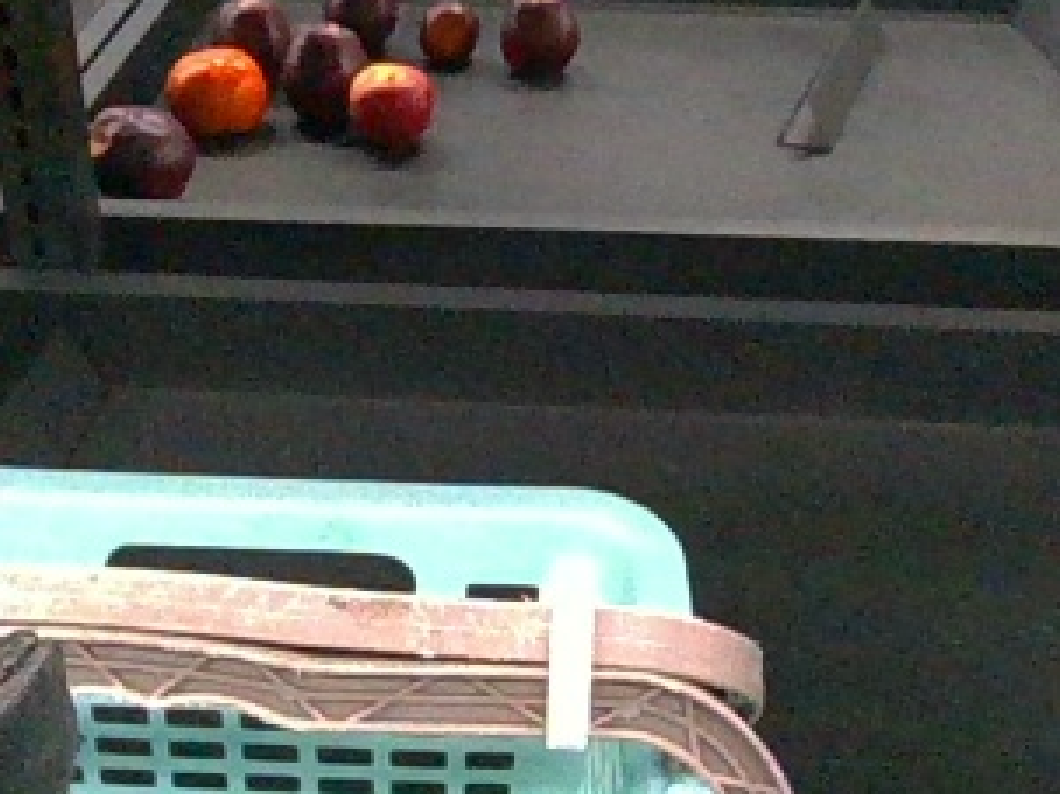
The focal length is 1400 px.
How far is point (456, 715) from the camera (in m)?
0.280
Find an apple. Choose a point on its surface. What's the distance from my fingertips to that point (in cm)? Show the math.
Where the fingertips would meet: pixel (622, 678), depth ≈ 10.2 cm
Apple: pixel (397, 103), depth ≈ 119.1 cm
Forward = object depth - fingertip depth = 119.1 - 10.2 = 108.9 cm
Right of the fingertips ≈ -9.6 cm
Down from the fingertips ≈ -26.1 cm
Total distance = √(forward² + right² + down²) = √(108.9² + (-9.6)² + (-26.1)²) = 112.4 cm
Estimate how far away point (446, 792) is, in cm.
50.2
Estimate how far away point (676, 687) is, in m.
0.279
